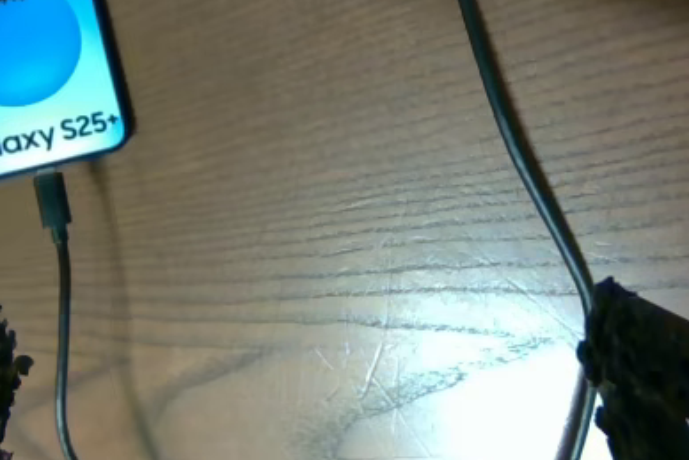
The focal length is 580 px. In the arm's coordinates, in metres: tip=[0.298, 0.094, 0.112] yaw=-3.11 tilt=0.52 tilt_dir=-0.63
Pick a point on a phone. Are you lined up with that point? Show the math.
Phone: pixel (22, 71)
Where the gripper would land: (419, 210)
Offset right in the picture ≈ -0.168 m
Offset up in the picture ≈ 0.049 m
Picture right, in the arm's axes = (cos(yaw), sin(yaw)) = (cos(-3.11), sin(-3.11)) = (-1.000, -0.032)
Picture up, in the arm's axes = (-sin(yaw), cos(yaw)) = (0.032, -1.000)
Move = offset right × picture right + offset up × picture up = -0.168 × (-1.000, -0.032) + 0.049 × (0.032, -1.000) = (0.170, -0.044) m
New position = tip + move = (0.298, 0.094) + (0.170, -0.044) = (0.468, 0.050) m
Length of the move = √(0.170² + (-0.044)²) = 0.176 m
Lined up (within 0.02 m)? 0.176 ≥ 0.02, so no
